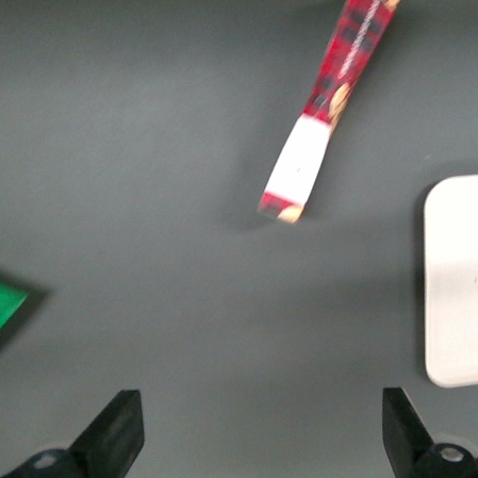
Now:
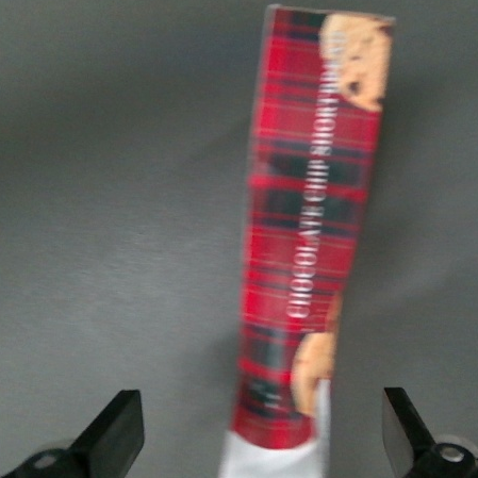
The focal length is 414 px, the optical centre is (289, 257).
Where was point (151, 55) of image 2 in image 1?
out of view
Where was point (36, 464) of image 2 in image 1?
on the gripper
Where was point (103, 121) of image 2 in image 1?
out of view
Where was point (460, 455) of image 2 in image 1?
on the gripper
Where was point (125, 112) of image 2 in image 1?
out of view
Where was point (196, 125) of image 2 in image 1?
out of view
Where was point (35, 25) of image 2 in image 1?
out of view
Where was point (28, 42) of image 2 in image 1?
out of view
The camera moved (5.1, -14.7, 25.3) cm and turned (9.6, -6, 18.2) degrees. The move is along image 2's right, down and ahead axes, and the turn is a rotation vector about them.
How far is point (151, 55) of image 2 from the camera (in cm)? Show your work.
Match in image 1: out of view, so can't triangulate
Estimated depth ~ 22.1 cm
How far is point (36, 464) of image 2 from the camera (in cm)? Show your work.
Match in image 1: it moves with the camera, so can't triangulate
Estimated depth ~ 10.2 cm
